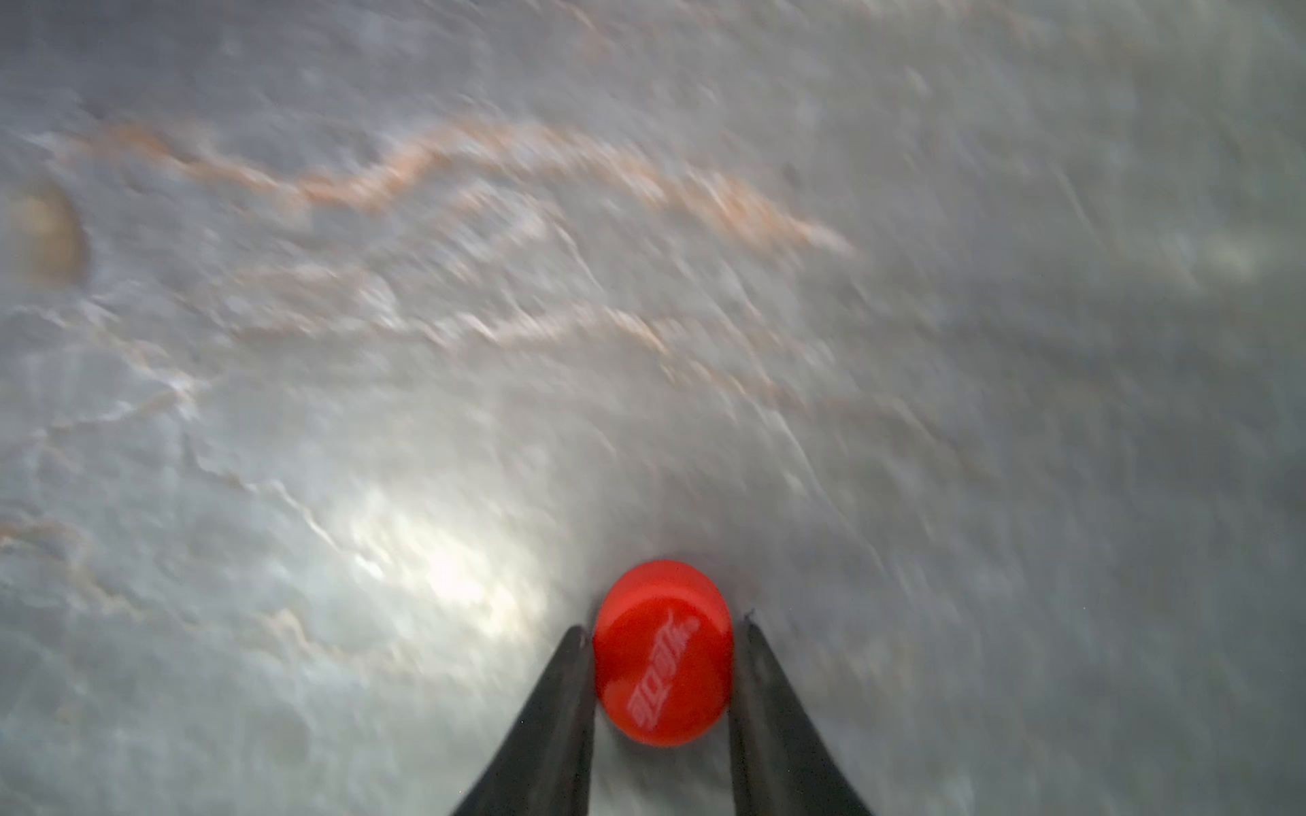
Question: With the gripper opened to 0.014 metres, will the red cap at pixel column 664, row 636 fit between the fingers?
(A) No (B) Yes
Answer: A

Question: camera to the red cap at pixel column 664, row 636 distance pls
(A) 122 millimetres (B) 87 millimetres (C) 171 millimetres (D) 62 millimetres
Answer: B

